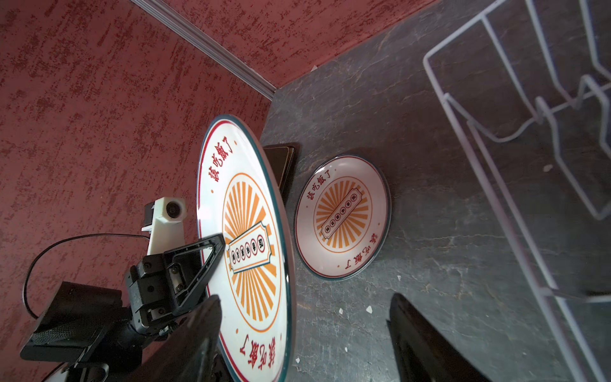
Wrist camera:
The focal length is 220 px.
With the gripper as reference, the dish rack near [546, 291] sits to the right.
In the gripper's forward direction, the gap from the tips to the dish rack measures 6 cm.
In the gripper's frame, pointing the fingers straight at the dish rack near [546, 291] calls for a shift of 21 cm right and 7 cm down.
